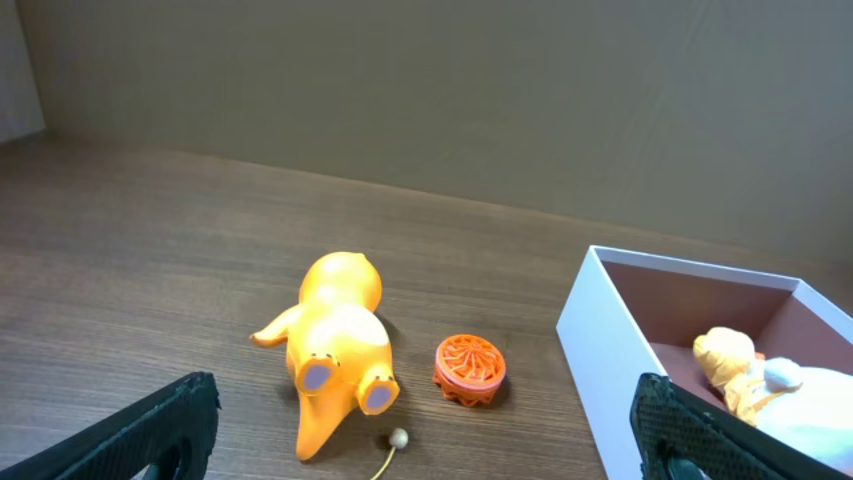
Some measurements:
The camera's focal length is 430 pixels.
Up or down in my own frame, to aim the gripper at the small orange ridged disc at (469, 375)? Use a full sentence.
For pointing at the small orange ridged disc at (469, 375), the required vertical shift in the gripper frame is down.
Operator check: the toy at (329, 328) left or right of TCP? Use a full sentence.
Relative to the end effector, the toy at (329, 328) falls on the left.
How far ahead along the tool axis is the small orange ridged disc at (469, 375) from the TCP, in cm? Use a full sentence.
Moving straight along its axis, the tool tip reaches the level of the small orange ridged disc at (469, 375) after 16 cm.
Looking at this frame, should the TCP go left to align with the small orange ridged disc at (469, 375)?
no
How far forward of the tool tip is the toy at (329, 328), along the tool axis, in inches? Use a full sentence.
Moving straight along its axis, the tool tip reaches the level of the toy at (329, 328) after 5 in.
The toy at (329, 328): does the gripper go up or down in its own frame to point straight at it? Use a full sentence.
To aim directly at the toy at (329, 328), the end effector must shift, in its own frame, down.
